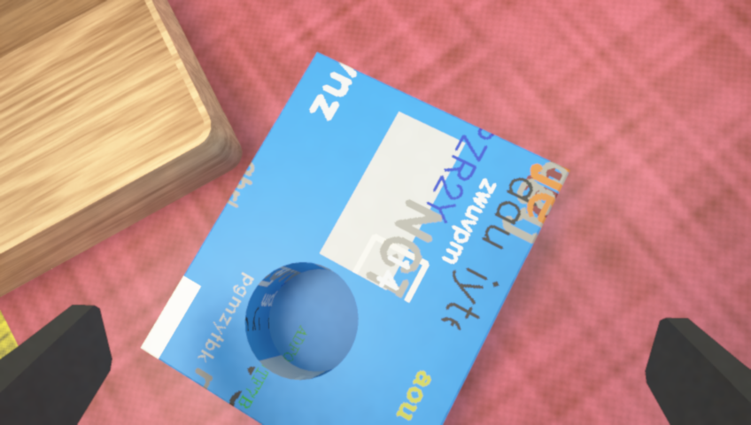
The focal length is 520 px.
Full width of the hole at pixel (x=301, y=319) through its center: 28 mm
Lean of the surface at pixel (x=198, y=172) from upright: 0 degrees
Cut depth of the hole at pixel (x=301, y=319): 19 mm
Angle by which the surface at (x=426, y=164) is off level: 0 degrees
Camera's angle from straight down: 13 degrees
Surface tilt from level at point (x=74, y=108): 0 degrees
